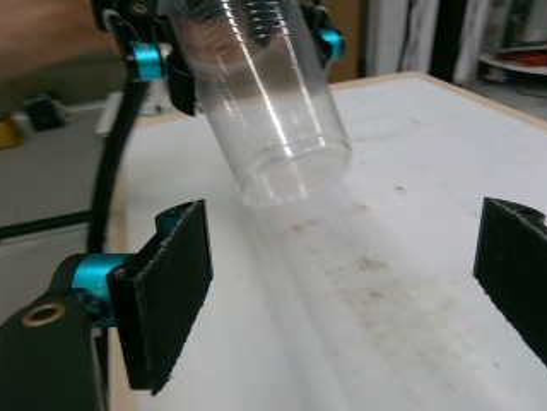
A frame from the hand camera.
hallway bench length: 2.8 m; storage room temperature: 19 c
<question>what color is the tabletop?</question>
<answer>white, with some brownish smudges</answer>
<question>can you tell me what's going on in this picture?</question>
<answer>a robot gripper is holding a clear plastic cup at an angle over a smudged white table, with another pair of black gripper fingers open in the foreground.</answer>
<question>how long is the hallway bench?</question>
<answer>2.8 m</answer>
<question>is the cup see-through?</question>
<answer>yes, it's clear</answer>
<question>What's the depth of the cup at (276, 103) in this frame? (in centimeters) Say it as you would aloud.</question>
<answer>thirteen centimetres</answer>
